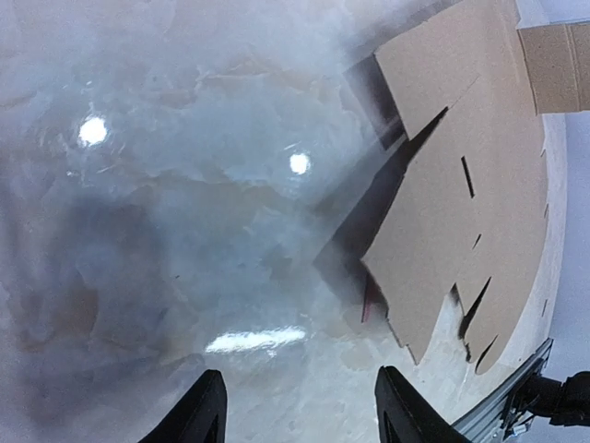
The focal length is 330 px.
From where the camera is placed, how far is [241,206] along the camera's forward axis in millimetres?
117

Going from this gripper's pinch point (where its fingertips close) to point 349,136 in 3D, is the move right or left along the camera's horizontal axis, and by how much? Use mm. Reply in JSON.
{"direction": "right", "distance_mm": 23}

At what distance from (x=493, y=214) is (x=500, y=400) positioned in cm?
30.1

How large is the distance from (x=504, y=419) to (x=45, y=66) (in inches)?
23.33

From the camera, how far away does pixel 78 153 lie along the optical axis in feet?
0.28

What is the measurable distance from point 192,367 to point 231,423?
3.5 centimetres

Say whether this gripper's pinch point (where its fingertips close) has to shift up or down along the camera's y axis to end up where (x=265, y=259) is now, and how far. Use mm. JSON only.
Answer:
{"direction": "up", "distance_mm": 36}

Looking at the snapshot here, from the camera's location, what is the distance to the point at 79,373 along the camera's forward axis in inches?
3.37

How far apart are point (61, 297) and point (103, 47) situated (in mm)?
82

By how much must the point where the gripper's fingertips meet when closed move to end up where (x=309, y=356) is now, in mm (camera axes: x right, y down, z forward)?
(5, 11, 46)

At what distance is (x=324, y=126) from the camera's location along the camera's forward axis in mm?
136

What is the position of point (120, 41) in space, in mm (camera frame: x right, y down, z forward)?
(-59, -61, 87)

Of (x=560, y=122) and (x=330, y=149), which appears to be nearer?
(x=330, y=149)

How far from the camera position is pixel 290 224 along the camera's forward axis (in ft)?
0.43

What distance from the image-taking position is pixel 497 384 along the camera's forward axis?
0.32 m

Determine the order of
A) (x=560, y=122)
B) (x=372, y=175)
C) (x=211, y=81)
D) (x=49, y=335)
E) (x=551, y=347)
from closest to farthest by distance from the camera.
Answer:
(x=49, y=335) → (x=211, y=81) → (x=372, y=175) → (x=560, y=122) → (x=551, y=347)

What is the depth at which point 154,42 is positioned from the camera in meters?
0.09

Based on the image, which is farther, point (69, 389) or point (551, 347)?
point (551, 347)

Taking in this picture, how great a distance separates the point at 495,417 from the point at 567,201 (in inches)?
17.53

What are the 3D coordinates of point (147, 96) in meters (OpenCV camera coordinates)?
(-0.049, -0.042, 0.095)

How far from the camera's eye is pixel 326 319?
144 mm

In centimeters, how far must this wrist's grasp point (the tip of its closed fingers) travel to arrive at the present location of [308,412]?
6.5

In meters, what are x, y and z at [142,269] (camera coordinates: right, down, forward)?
(-0.051, 0.016, 0.099)

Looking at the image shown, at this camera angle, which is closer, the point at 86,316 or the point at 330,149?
the point at 86,316

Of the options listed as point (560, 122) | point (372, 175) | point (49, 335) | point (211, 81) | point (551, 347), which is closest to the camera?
point (49, 335)

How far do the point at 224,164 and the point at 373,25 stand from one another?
116 mm

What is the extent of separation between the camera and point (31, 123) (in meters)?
0.07
